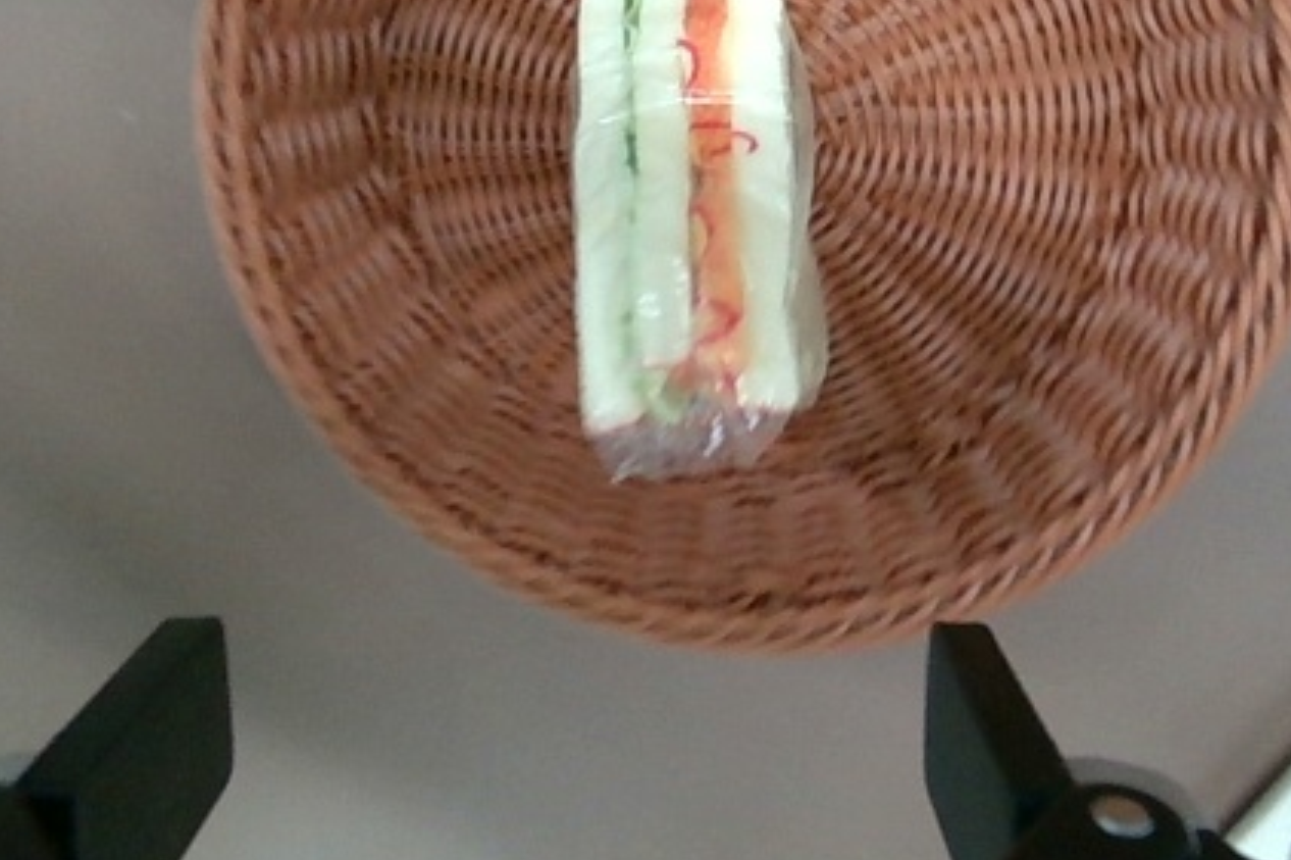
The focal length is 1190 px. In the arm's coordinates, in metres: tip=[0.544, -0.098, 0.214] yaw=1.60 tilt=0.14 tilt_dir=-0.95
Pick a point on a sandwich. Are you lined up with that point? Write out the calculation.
Sandwich: at (692, 194)
Where the gripper would land: (663, 411)
Offset right in the image ≈ 0.004 m
Offset up in the image ≈ 0.040 m
Image right, in the arm's axes = (cos(yaw), sin(yaw)) = (cos(1.60), sin(1.60)) = (-0.029, 1.000)
Image up, in the arm's axes = (-sin(yaw), cos(yaw)) = (-1.000, -0.029)
Move = offset right × image right + offset up × image up = 0.004 × (-0.029, 1.000) + 0.040 × (-1.000, -0.029) = (-0.040, 0.003) m
New position = tip + move = (0.544, -0.098) + (-0.040, 0.003) = (0.504, -0.095) m
Distance to move = √((-0.040)² + 0.003²) = 0.040 m
Lined up (within 0.02 m)? 0.040 ≥ 0.02, so no
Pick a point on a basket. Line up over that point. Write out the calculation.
Basket: at (1084, 426)
Where the gripper would land: (663, 411)
Offset right in the image ≈ 0.107 m
Offset up in the image ≈ -0.038 m
Image right, in the arm's axes = (cos(yaw), sin(yaw)) = (cos(1.60), sin(1.60)) = (-0.029, 1.000)
Image up, in the arm's axes = (-sin(yaw), cos(yaw)) = (-1.000, -0.029)
Move = offset right × image right + offset up × image up = 0.107 × (-0.029, 1.000) + (-0.038) × (-1.000, -0.029) = (0.035, 0.108) m
New position = tip + move = (0.544, -0.098) + (0.035, 0.108) = (0.579, 0.010) m
Distance to move = √(0.035² + 0.108²) = 0.114 m
Lined up already (within 0.02 m)? 0.114 ≥ 0.02, so no
